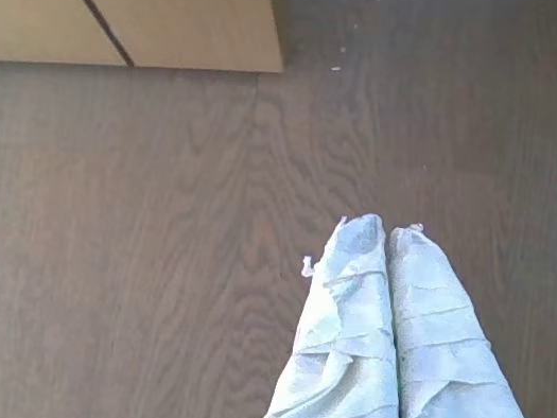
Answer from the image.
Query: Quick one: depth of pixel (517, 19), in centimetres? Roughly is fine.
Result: 74 centimetres from the camera.
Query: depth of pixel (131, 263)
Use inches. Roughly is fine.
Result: Roughly 28 inches from the viewpoint.
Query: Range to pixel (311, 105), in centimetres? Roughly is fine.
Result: It's roughly 73 centimetres from the lens.
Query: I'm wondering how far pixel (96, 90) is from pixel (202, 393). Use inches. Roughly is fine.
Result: It's about 13 inches.
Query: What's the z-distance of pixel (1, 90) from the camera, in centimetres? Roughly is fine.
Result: About 77 centimetres.
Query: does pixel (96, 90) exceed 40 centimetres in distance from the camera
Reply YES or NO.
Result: YES
